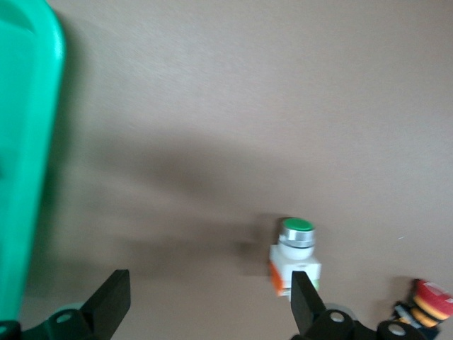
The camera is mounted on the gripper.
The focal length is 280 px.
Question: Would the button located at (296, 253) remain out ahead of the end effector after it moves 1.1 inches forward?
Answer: Yes

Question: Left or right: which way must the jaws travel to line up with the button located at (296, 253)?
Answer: right

